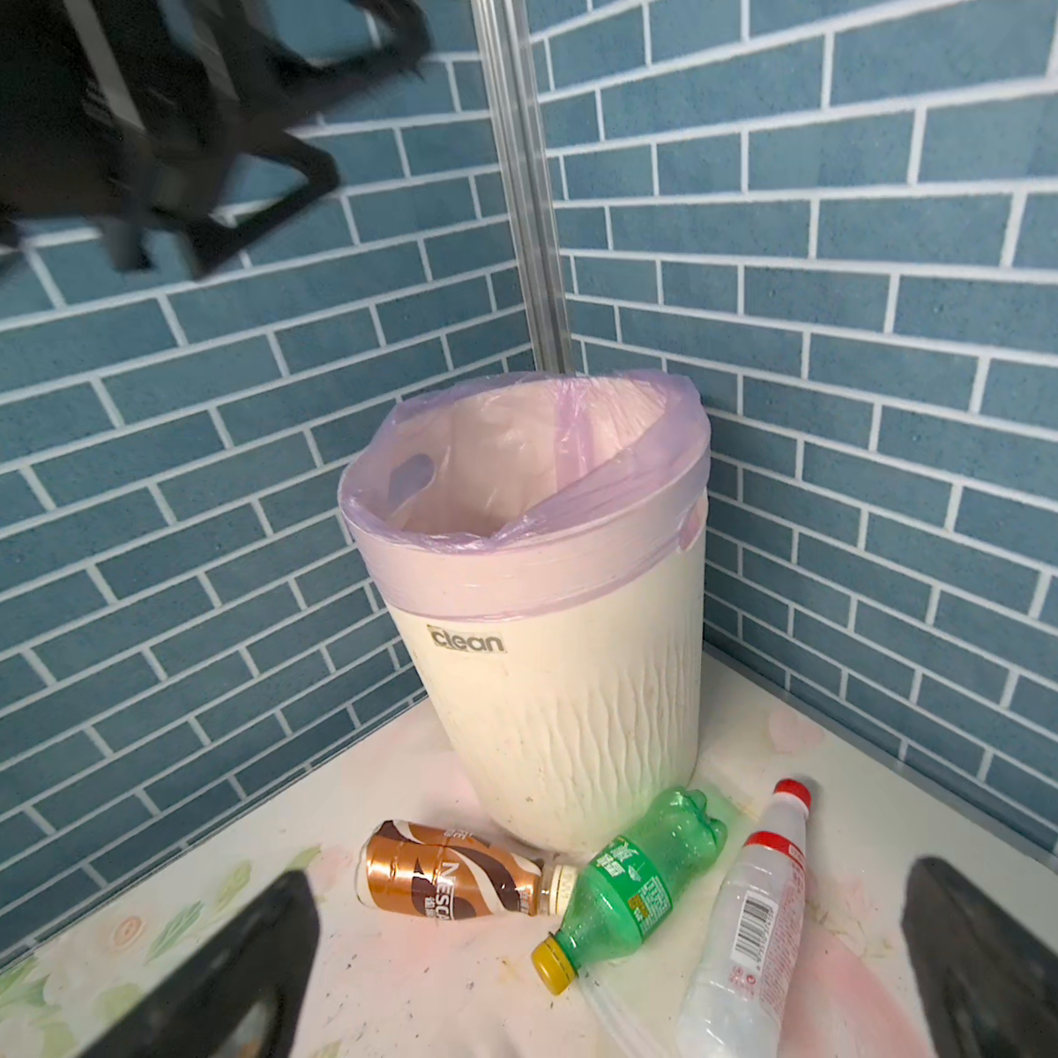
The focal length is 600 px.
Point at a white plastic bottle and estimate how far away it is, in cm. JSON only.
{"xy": [739, 989], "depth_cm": 36.1}
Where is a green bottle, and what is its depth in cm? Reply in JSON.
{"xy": [656, 857], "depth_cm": 43.1}
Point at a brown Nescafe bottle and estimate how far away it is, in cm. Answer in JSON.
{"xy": [433, 872], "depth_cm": 44.6}
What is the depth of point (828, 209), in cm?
40.2
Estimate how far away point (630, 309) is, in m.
0.585
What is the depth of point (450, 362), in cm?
62.1
